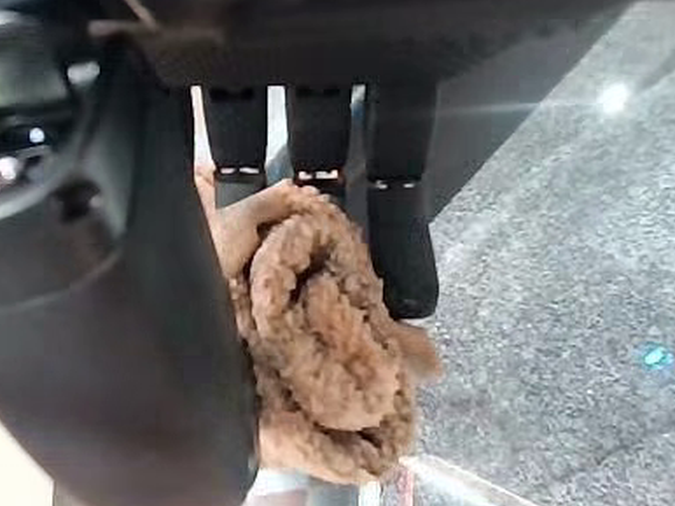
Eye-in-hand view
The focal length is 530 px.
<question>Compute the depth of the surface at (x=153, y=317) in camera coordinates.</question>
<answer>7.0 cm</answer>
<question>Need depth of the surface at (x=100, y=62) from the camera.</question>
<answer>5.7 cm</answer>
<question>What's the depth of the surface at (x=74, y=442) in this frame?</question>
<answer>7.7 cm</answer>
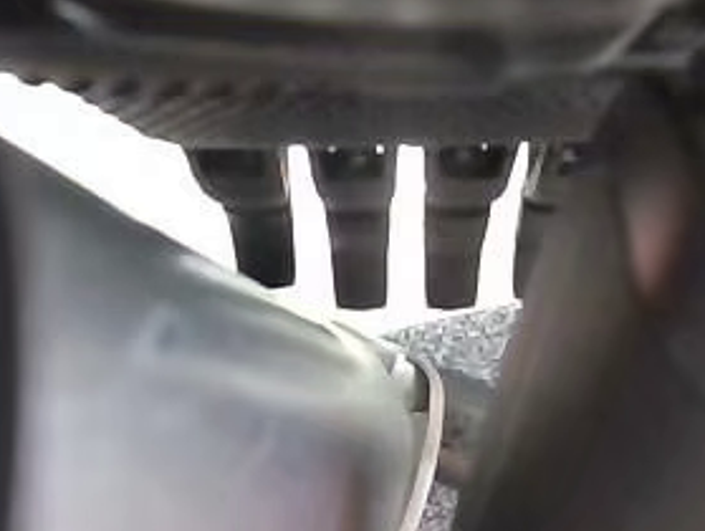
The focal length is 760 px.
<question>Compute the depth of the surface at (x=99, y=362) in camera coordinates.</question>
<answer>7.3 cm</answer>
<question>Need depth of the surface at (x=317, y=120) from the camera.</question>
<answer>8.6 cm</answer>
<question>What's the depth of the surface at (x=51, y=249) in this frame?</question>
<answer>7.1 cm</answer>
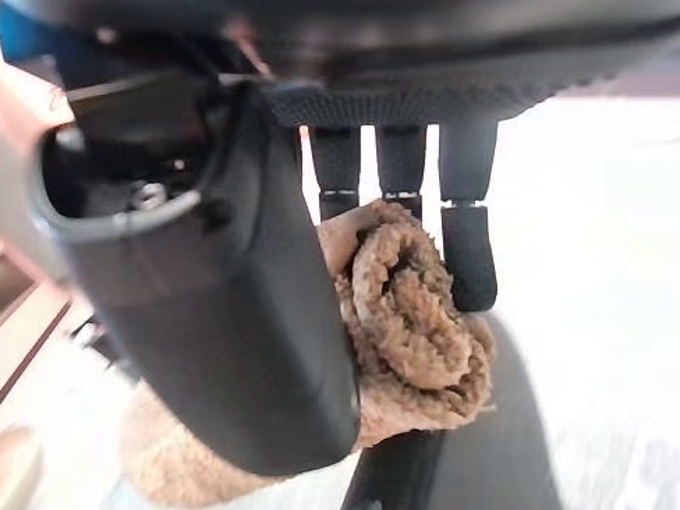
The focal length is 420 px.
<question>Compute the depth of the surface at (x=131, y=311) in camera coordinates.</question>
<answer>6.3 cm</answer>
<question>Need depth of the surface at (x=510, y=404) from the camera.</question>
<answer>18.3 cm</answer>
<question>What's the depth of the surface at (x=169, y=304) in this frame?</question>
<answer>6.3 cm</answer>
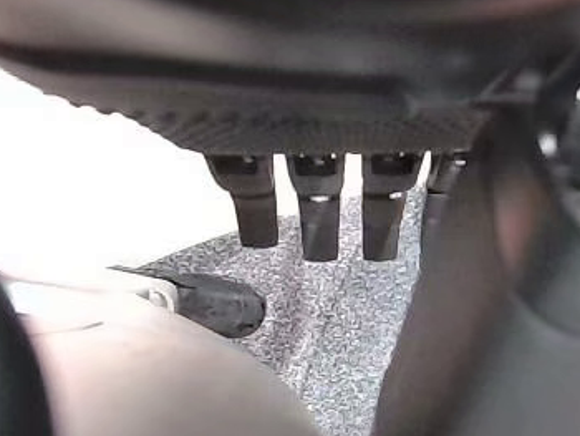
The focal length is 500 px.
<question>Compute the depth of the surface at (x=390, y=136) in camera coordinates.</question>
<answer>7.4 cm</answer>
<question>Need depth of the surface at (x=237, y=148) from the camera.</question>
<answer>8.8 cm</answer>
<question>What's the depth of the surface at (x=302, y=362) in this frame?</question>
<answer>58.8 cm</answer>
